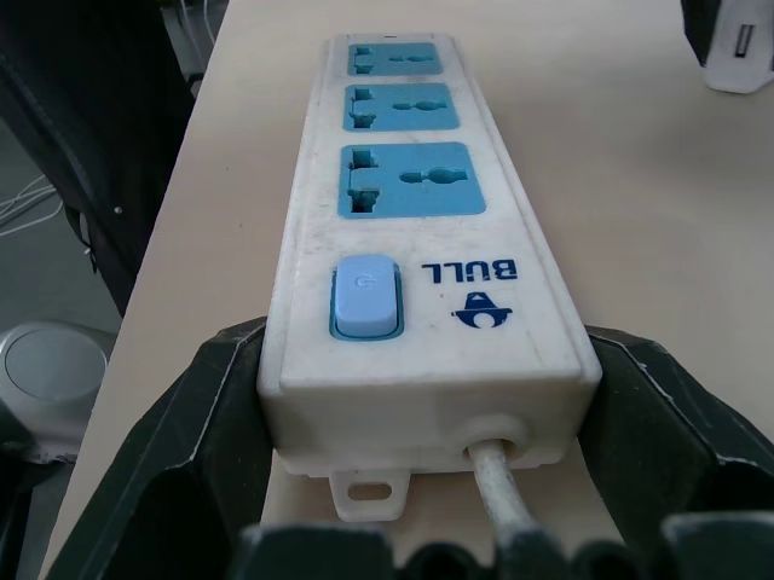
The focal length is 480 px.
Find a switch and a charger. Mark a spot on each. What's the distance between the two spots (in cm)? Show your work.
Switch: pixel (364, 297), depth ≈ 8.1 cm
Charger: pixel (738, 54), depth ≈ 19.1 cm
Gap in the image plane ≈ 17.8 cm
Depth gap = 19.1 - 8.1 = 11.0 cm
Total distance = √(gap in the image plane² + depth gap²) = √(17.8² + 11.0²) = 20.9 cm
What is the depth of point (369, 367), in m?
0.075
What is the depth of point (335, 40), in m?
0.185
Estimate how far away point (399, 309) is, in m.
0.083
